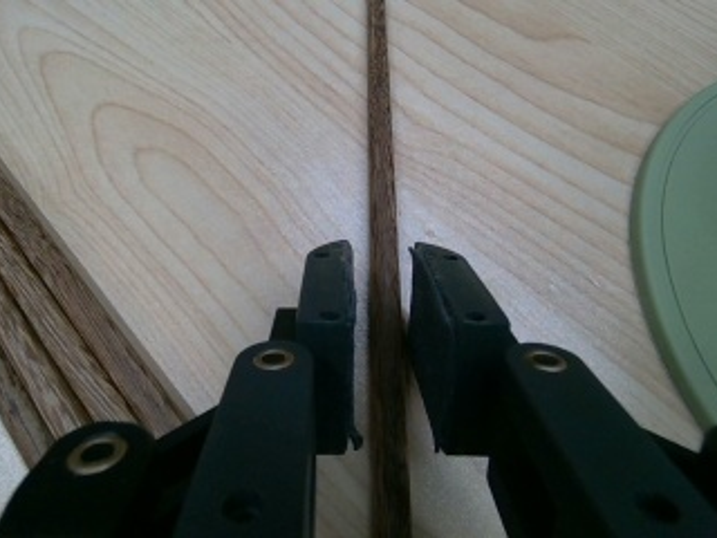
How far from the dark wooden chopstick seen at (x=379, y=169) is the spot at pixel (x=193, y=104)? Roughly 5.8 cm.
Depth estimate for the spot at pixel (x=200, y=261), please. Roughly 11.7 cm from the viewpoint.
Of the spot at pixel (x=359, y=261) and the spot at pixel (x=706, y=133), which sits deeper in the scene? That would be the spot at pixel (x=706, y=133).
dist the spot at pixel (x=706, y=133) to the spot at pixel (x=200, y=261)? Approximately 14.0 cm.
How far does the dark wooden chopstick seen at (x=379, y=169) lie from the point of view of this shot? Somewhere near 13.1 cm.
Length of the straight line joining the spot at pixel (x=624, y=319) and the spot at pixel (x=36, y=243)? 14.0 cm or so.
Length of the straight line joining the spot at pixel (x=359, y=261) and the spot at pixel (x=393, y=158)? Around 3.5 cm, point to point.
